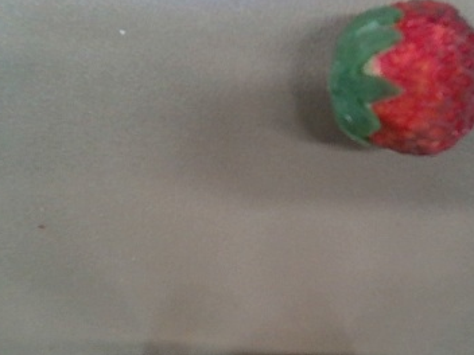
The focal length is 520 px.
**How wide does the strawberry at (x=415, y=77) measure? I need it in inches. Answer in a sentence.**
That'd be about 1.3 inches.

